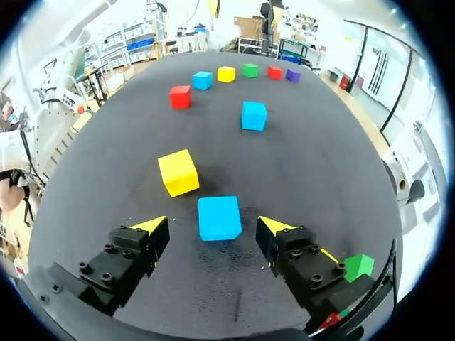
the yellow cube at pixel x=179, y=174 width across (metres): 0.030
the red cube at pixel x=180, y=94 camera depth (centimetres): 21.6
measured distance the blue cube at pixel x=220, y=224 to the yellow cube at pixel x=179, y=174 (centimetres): 5.4
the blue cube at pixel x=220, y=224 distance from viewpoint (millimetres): 102
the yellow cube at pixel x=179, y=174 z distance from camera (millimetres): 124
